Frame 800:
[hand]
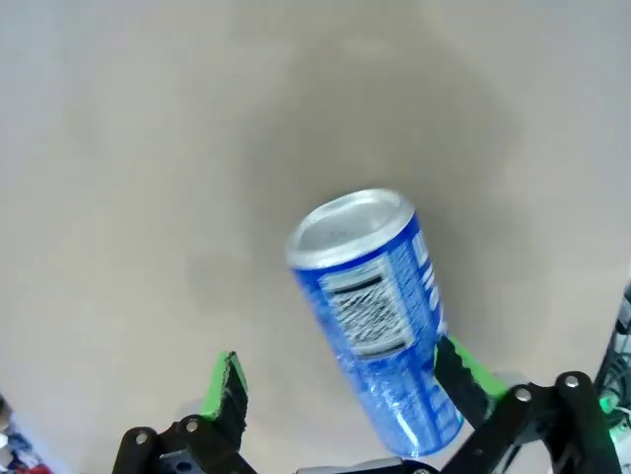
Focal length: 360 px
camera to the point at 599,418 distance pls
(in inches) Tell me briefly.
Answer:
2.5 in from the camera.
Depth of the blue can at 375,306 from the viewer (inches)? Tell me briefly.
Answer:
Close to 4.7 in.
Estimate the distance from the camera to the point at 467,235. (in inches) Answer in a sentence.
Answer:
I'd say 6.4 in.
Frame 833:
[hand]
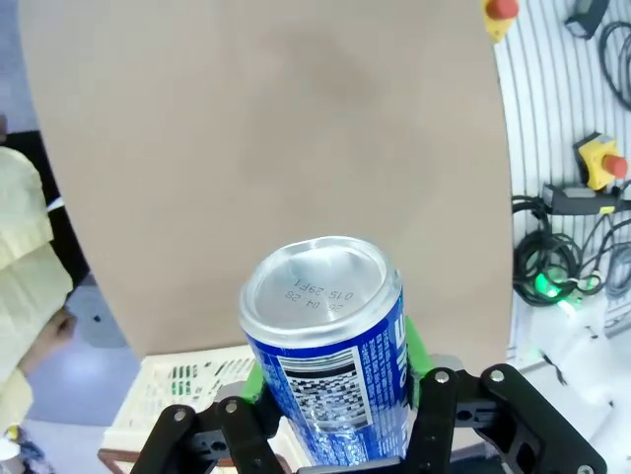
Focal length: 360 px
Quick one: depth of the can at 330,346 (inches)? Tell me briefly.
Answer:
Depth: 3.6 in.
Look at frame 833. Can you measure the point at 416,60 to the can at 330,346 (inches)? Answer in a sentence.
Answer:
The distance is about 14.5 in.
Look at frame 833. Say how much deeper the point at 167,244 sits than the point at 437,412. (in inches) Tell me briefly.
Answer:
Something like 14.0 in.
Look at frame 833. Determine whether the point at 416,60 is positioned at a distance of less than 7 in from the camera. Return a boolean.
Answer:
False
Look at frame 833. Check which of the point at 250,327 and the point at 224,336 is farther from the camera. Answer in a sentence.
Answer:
The point at 224,336 is the more distant one.
